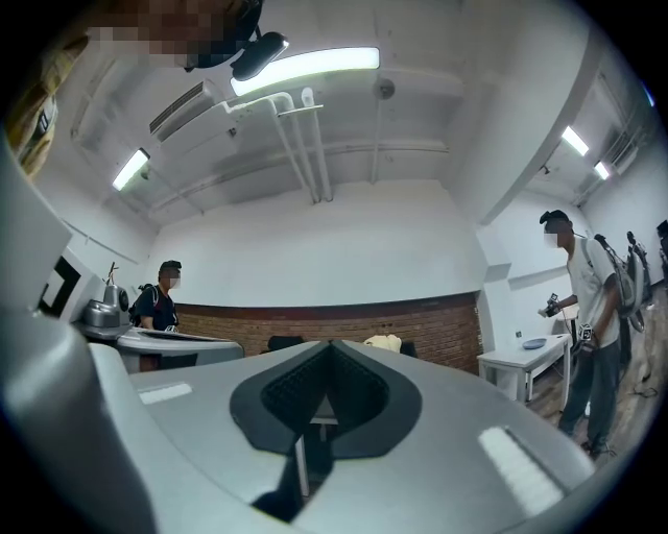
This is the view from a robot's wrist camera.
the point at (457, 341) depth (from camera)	1.36 metres
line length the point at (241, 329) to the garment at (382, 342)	1.79 metres
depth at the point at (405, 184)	2.03 metres
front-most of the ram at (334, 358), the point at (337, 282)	not visible
